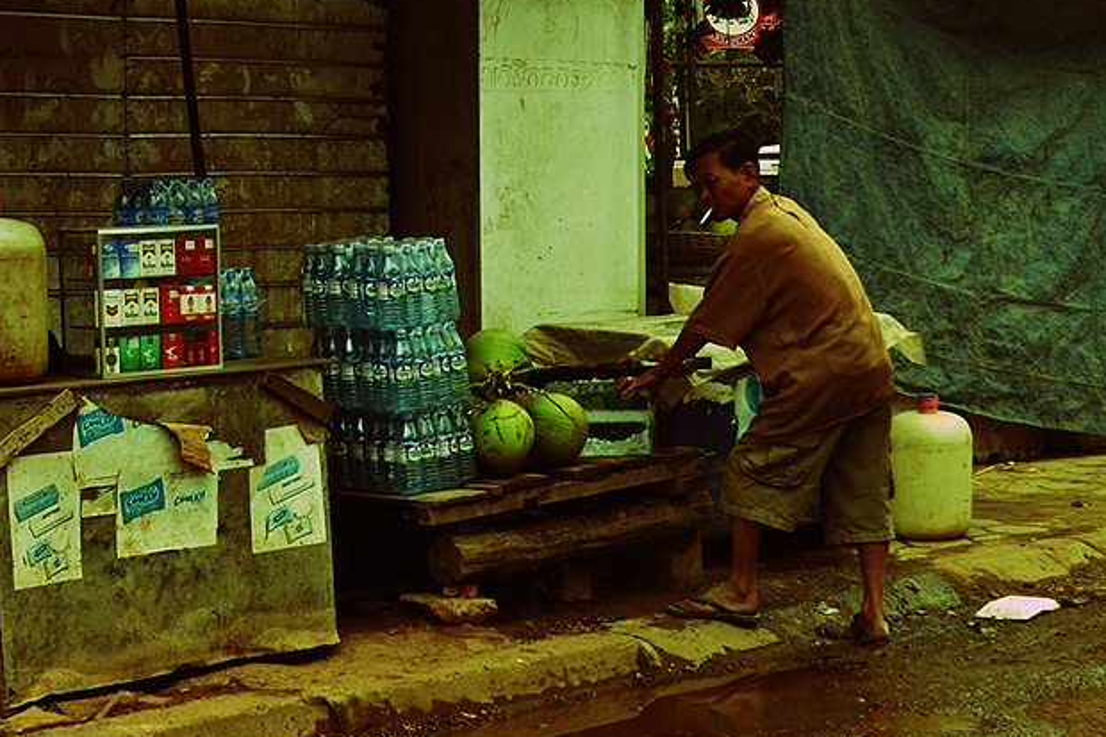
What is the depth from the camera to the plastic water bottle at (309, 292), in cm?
768.4
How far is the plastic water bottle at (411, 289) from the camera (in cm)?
746.9
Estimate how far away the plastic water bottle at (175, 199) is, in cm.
702.0
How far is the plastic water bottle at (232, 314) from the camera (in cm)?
710.9
